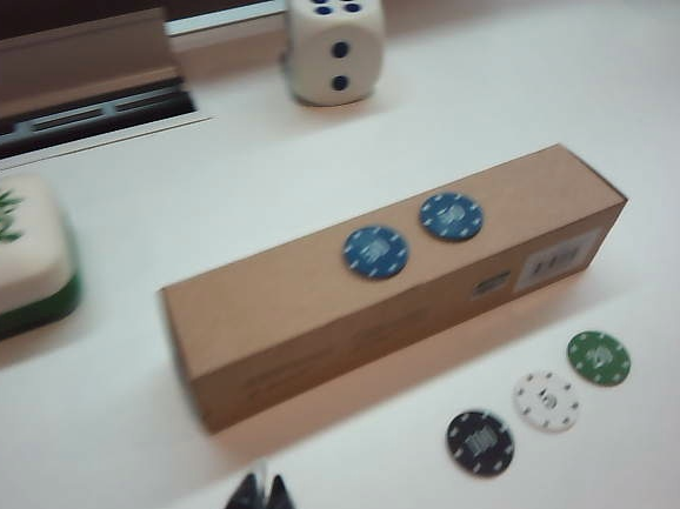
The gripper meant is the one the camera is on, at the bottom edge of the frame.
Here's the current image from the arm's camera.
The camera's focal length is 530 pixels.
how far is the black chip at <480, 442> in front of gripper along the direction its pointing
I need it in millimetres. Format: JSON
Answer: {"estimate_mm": 169}
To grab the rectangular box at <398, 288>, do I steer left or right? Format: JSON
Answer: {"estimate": "right"}
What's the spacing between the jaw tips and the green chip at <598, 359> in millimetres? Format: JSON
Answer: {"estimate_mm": 320}
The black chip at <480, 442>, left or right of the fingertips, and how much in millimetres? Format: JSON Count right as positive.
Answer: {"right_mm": 107}
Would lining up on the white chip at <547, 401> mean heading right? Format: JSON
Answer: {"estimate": true}
